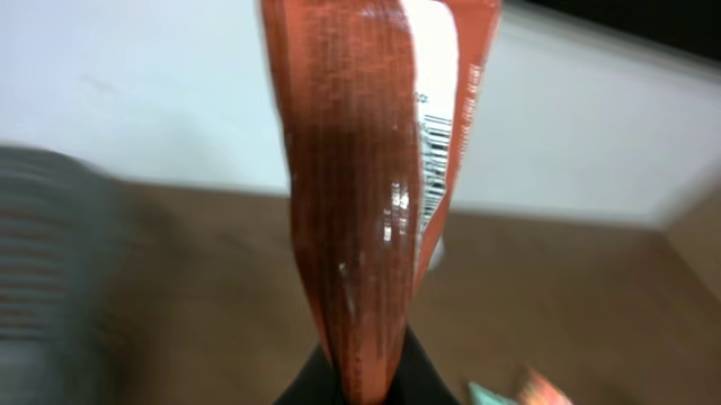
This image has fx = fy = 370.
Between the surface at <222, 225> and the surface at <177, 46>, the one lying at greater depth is the surface at <222, 225>.
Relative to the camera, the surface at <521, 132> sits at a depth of 65.4 cm.
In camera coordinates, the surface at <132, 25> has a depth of 41.4 cm.
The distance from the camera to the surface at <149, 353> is 42.2 cm.
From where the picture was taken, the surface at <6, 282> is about 42.5 cm away.
